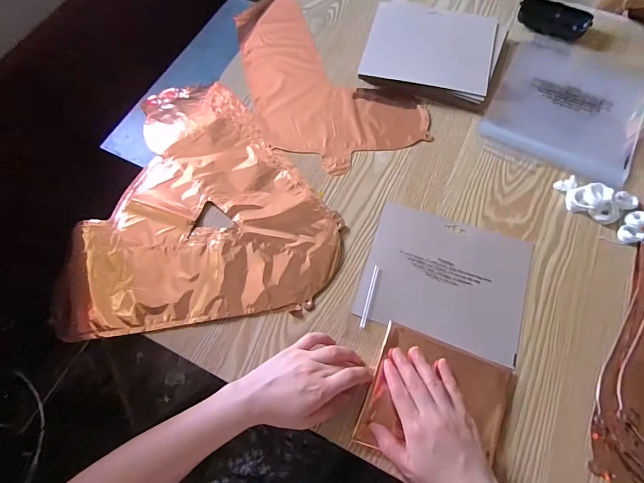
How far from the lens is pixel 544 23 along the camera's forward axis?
65.5 centimetres

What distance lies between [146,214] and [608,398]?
60.1 centimetres

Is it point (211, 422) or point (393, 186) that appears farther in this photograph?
point (393, 186)

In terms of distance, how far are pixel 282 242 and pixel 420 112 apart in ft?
0.970

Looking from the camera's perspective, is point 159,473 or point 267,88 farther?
point 267,88

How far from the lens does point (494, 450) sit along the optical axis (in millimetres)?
405

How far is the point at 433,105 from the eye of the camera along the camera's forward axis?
59.4 centimetres

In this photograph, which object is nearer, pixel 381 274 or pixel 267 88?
pixel 381 274

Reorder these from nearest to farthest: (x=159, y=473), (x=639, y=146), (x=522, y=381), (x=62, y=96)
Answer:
(x=159, y=473) → (x=522, y=381) → (x=639, y=146) → (x=62, y=96)

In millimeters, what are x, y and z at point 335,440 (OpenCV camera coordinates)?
(14, 211, 405)

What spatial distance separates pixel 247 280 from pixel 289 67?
380 millimetres

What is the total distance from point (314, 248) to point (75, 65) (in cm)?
72.5

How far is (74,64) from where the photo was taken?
31.74 inches

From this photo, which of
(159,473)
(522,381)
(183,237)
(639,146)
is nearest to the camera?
(159,473)

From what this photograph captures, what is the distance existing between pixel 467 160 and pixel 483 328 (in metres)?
0.240

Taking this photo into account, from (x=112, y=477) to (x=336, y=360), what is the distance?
232 mm

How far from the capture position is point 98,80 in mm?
868

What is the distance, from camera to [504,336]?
45.7 cm

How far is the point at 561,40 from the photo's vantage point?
66.0cm

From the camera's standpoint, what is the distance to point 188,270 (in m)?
0.490

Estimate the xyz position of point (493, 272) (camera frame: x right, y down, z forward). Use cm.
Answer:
(21.4, 3.9, 48.7)

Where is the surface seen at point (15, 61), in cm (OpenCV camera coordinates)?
(-56.5, -33.1, 67.9)

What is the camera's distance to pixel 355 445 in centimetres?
40.6
